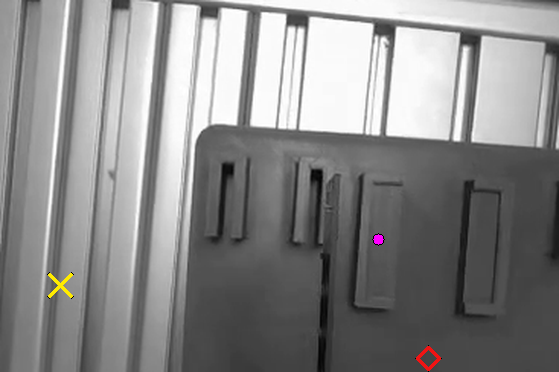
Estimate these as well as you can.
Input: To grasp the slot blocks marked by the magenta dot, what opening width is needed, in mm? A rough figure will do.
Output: 18 mm
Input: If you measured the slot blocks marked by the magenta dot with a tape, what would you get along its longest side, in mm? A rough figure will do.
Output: 58 mm
